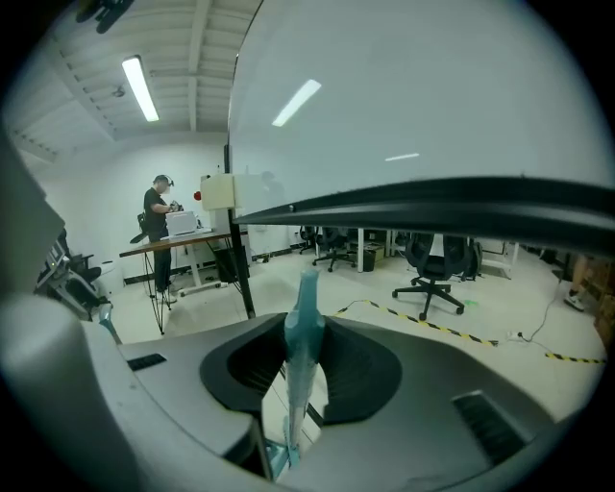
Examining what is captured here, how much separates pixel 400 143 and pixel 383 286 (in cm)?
169.0

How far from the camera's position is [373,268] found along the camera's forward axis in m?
1.860

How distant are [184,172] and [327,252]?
9.998ft

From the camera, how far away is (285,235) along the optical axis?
10.260ft

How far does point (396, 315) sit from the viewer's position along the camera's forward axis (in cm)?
96.8

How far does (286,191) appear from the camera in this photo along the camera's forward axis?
0.128m

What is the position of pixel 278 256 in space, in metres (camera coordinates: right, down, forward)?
(-0.522, 0.245, 2.999)

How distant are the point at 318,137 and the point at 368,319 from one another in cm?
122.7

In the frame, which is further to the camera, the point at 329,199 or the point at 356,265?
the point at 356,265

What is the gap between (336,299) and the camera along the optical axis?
4.372 ft

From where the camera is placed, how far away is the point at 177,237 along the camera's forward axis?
3.907 ft

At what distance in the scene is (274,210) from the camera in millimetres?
155

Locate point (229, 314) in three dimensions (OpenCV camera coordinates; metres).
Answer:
(-0.677, 0.645, 1.171)

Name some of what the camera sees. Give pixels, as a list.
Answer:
- broom handle (304, 331)

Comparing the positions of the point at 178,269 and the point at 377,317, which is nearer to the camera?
the point at 377,317

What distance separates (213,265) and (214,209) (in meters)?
2.500

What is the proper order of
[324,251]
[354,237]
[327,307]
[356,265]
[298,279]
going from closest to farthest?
[327,307], [298,279], [356,265], [354,237], [324,251]

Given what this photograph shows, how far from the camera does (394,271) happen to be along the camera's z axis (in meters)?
1.738
